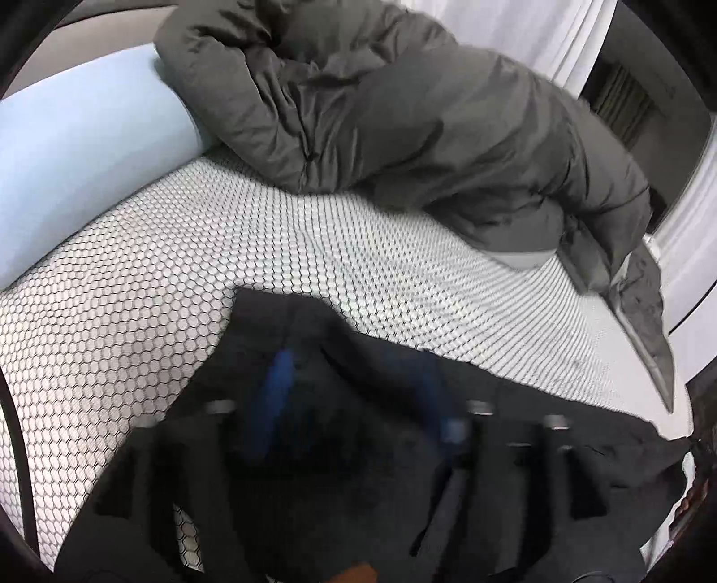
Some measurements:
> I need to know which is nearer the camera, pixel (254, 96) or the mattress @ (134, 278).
The mattress @ (134, 278).
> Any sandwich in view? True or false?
False.
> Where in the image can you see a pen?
This photo doesn't show any pen.
